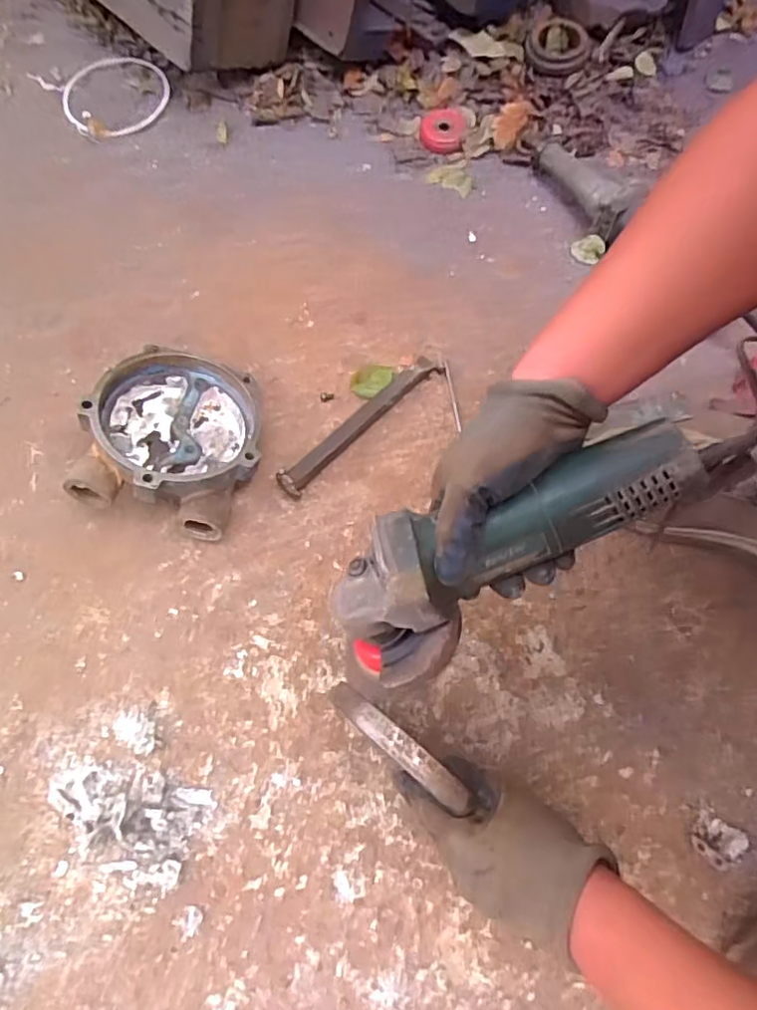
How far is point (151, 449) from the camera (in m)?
0.59
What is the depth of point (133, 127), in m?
0.86
